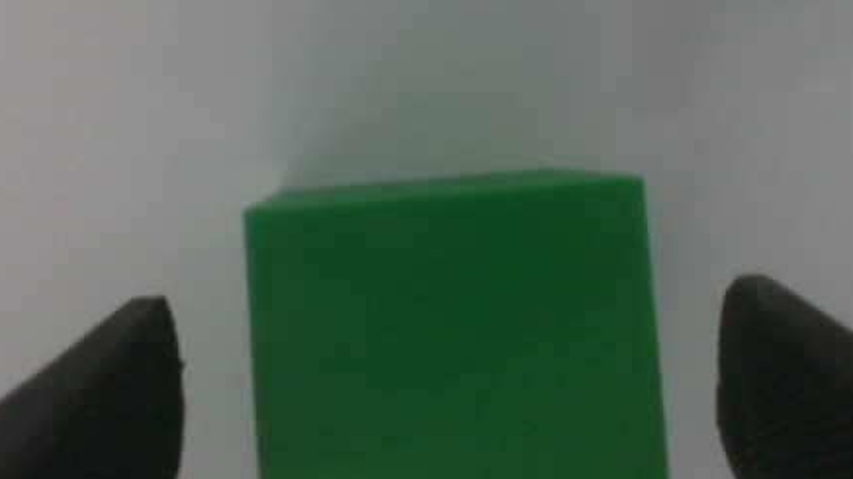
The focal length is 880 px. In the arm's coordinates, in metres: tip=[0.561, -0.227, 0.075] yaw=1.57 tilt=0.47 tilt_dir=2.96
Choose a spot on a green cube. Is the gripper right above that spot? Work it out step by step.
Green cube: pixel (452, 300)
Spot straight below the gripper: (465, 348)
Offset right in the picture ~ -0.002 m
Offset up in the picture ~ 0.007 m
Picture right, in the arm's axes = (cos(yaw), sin(yaw)) = (cos(1.57), sin(1.57)) = (0.001, 1.000)
Picture up, in the arm's axes = (-sin(yaw), cos(yaw)) = (-1.000, 0.001)
Move = offset right * picture right + offset up * picture up = -0.002 * (0.001, 1.000) + 0.007 * (-1.000, 0.001) = (-0.007, -0.002) m
Goal = tip + move = (0.561, -0.227) + (-0.007, -0.002) = (0.554, -0.229) m
Length of the move = sqrt((-0.007)**2 + (-0.002)**2) = 0.007 m
Lined up (within 0.02 m)? 0.007 < 0.02, so yes
